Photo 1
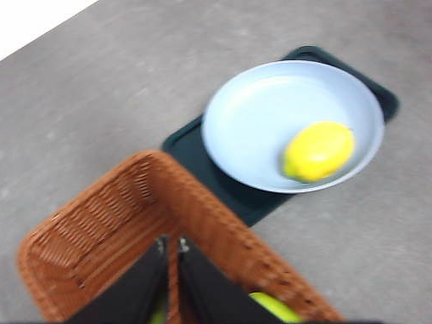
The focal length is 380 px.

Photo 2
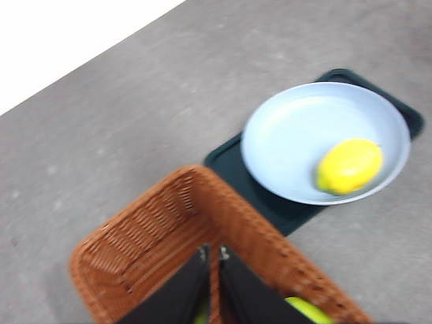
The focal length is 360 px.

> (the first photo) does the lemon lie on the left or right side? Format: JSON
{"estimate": "right"}
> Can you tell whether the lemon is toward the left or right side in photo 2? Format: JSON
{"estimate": "right"}
